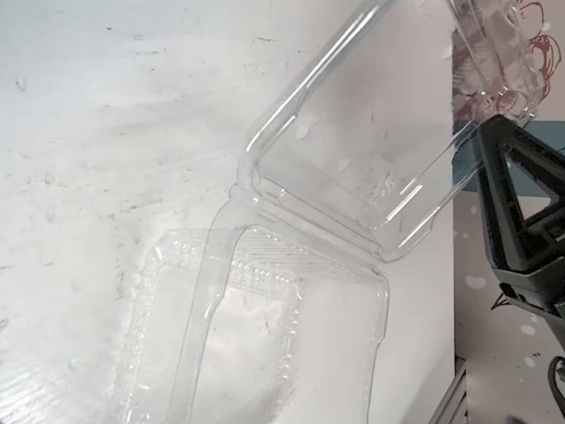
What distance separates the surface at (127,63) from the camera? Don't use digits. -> twenty-one centimetres
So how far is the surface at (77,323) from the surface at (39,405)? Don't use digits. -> three centimetres
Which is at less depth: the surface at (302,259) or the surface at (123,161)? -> the surface at (123,161)
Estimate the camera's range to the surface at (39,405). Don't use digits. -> nineteen centimetres
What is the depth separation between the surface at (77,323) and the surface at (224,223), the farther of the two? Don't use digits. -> seven centimetres
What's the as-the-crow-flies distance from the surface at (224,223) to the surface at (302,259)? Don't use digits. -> nine centimetres
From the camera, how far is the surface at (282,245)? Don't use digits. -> thirty-two centimetres
